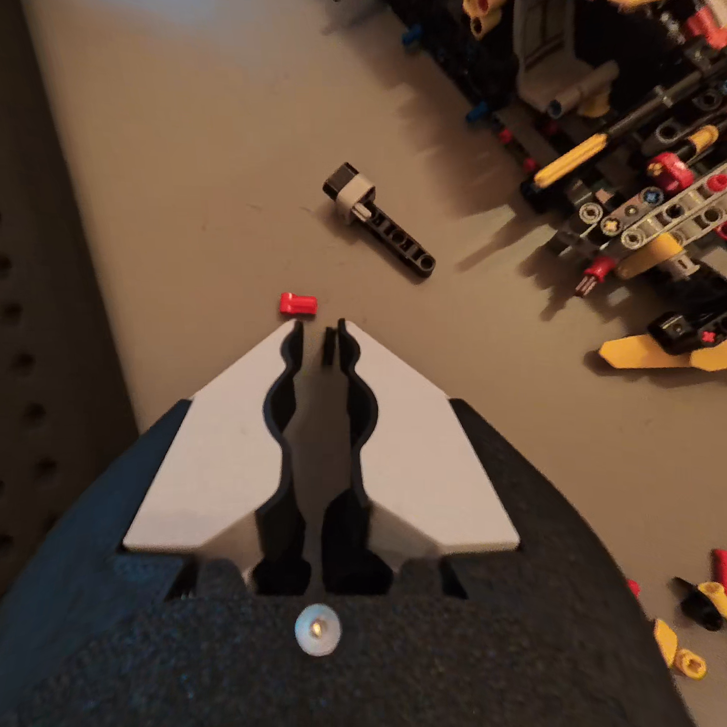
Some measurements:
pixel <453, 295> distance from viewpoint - 16.6cm
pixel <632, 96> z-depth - 15.4cm
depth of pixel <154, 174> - 17.3cm
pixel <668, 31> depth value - 13.7cm
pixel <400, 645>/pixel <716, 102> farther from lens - pixel <716, 102>
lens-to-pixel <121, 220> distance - 17.0cm
